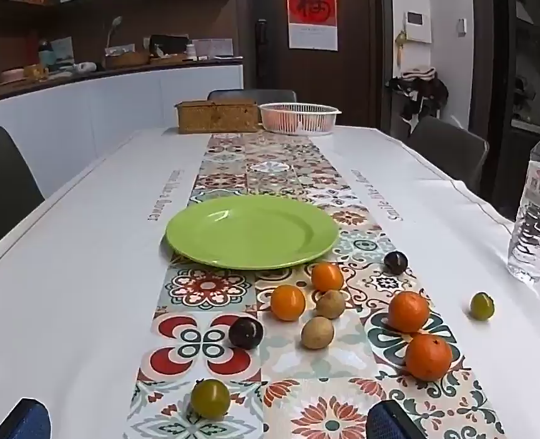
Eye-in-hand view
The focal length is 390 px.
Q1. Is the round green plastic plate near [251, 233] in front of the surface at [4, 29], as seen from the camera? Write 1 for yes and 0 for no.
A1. 1

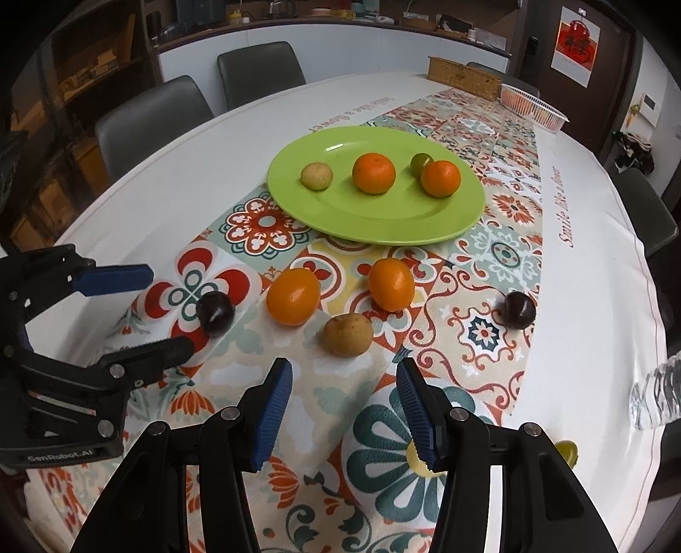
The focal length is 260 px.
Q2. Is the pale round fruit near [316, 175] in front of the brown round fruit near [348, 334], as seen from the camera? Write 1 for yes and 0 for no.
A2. 0

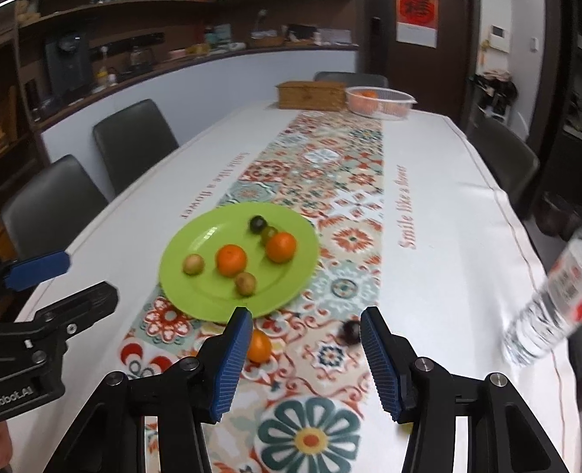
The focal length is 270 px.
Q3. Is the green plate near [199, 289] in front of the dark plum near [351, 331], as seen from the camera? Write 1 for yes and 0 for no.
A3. 0

